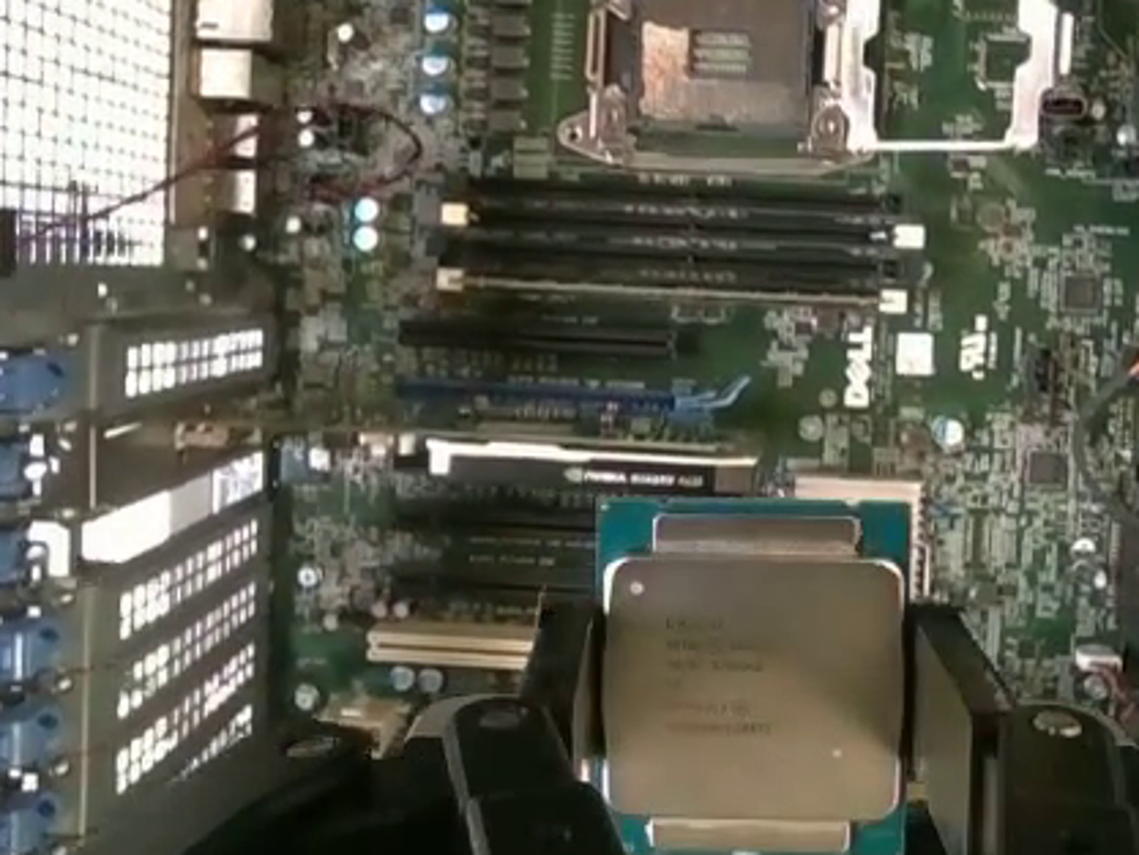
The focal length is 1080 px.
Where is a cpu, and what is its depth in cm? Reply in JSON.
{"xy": [757, 681], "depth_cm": 15.6}
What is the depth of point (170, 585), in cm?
29.4
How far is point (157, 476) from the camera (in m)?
0.284
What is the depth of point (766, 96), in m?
0.350
